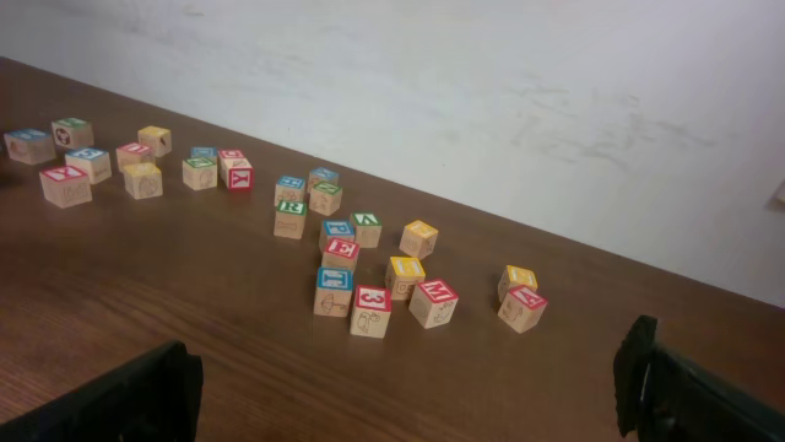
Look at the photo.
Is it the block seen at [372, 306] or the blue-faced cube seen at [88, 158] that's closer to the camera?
The block is in front.

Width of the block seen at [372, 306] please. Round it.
Something like 3 cm.

